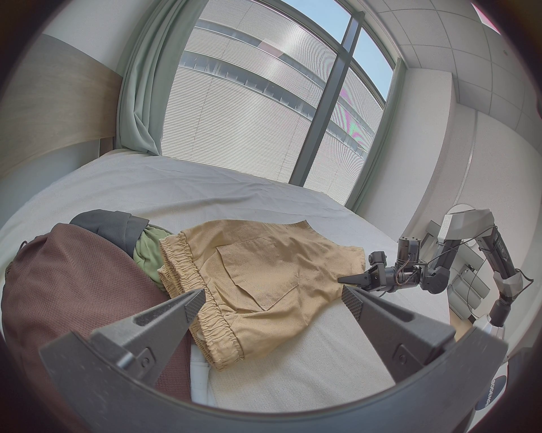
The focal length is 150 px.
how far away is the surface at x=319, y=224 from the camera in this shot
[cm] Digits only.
63.3
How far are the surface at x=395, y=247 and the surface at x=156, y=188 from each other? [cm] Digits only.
124.6
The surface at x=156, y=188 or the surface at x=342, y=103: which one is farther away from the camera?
surface at x=342, y=103
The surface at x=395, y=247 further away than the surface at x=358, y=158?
no
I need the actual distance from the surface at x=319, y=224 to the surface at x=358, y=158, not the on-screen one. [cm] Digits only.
166.5
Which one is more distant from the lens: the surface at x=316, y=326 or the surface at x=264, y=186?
surface at x=264, y=186
